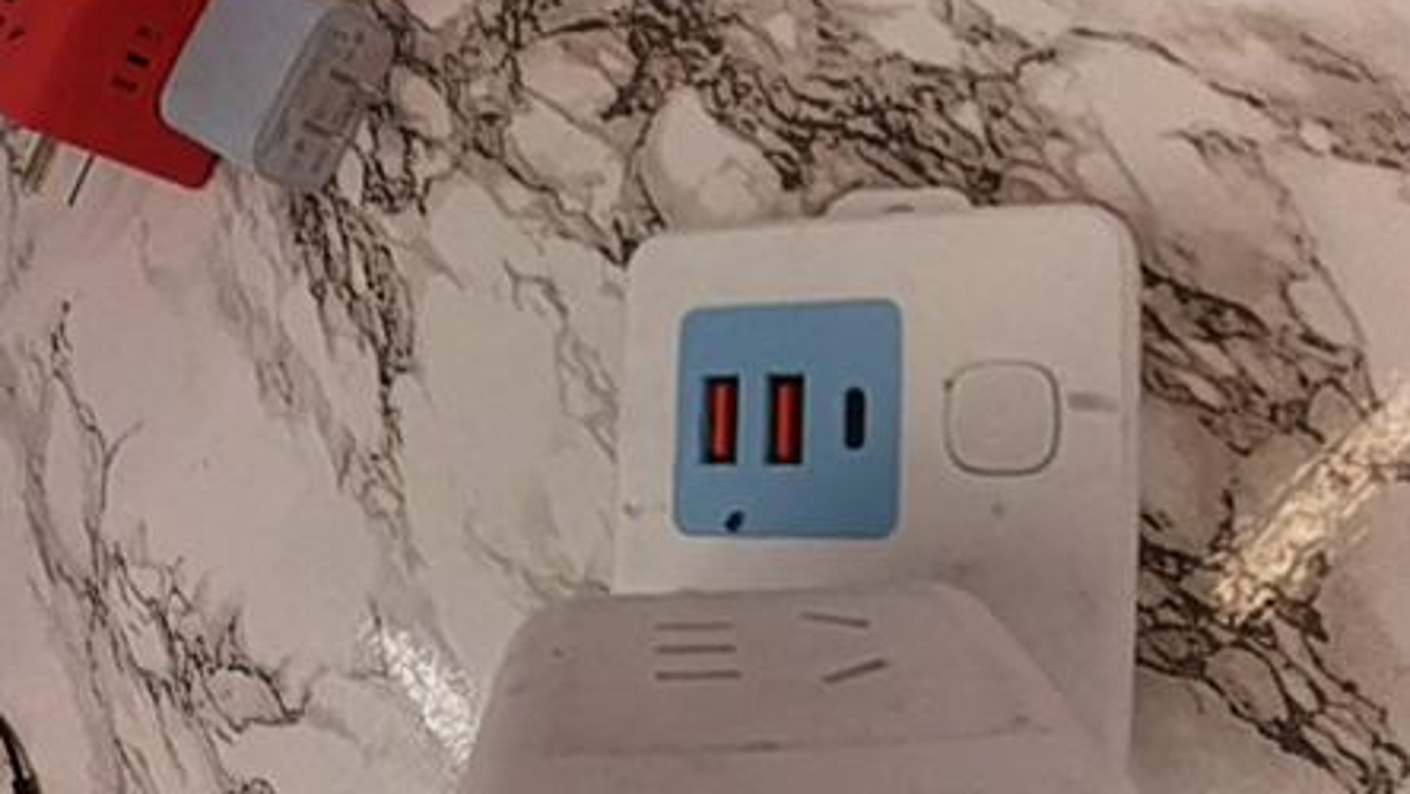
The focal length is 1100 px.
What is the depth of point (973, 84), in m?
0.181
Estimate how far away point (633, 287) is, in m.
0.167
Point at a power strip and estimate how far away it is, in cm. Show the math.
Location: (874, 401)
Endpoints: (619, 466), (1133, 481)
Size in the image = √((1133 - 619)² + (481 - 466)²) = 514 px
True size ≈ 7.5 cm
Distance from the camera = focal length · true size / size in the image = 1100 · 7.5 / 514 = 16.1 cm
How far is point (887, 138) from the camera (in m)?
0.186
